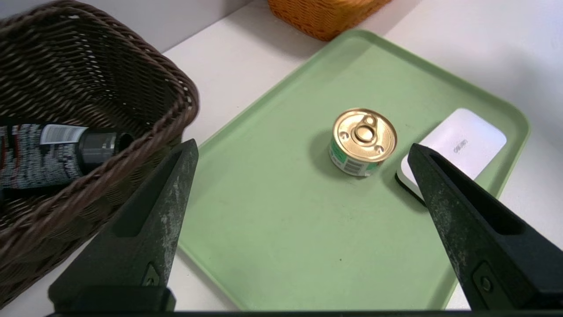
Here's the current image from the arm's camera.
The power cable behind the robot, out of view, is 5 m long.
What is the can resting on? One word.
Tray
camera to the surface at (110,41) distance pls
265 millimeters
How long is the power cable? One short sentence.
The power cable is 5 m long.
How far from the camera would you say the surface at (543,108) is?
365 millimeters
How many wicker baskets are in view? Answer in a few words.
Two wicker baskets
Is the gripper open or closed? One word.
Open
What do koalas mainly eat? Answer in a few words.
Mostly eucalyptus leaves
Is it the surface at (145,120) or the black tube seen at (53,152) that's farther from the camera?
The surface at (145,120)
